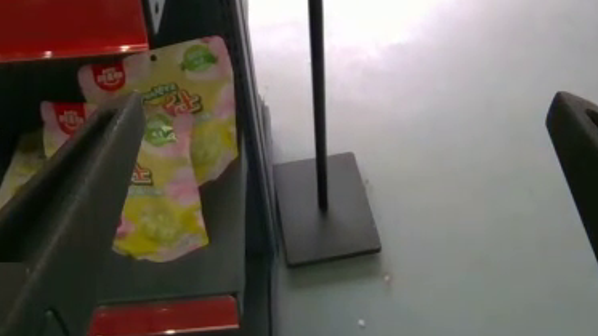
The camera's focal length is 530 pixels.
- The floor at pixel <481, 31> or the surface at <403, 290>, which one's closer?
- the surface at <403, 290>
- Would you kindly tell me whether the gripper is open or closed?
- The gripper is open.
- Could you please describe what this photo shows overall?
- Yellow and pink packets with red logos lie on a dark shelf with red strips along its edges, at the left of the view. To the right, a thin black pole rises from a flat, dark square base on a pale, shiny floor. Dark gripper fingers are visible at the left and right edges.
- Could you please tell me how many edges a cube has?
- Twelve edges.
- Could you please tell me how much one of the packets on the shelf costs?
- I can't tell from the photo.
